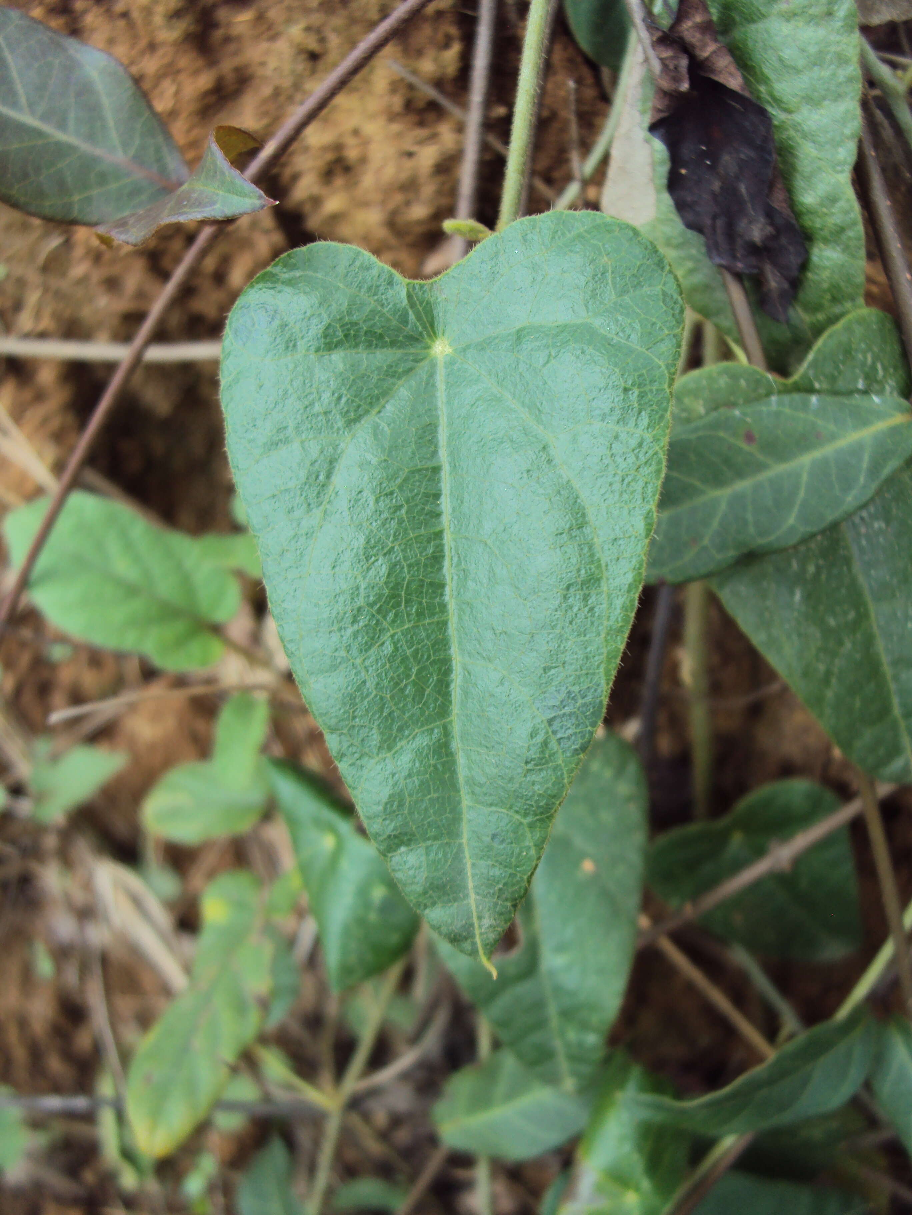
Query: What's the grasp width for the blurred green leaf near 572,926, in cm?
Result: 3.6
Query: Okay, and how long is the elongated pointed leaf near 454,528, in cm?
Result: 8.9
Query: How far does the camera sit from the elongated pointed leaf near 454,528, in cm?
Result: 14.6
Query: What is the true 3D distance from the elongated pointed leaf near 454,528 to the blurred green leaf near 572,926, in cm?
Result: 9.7
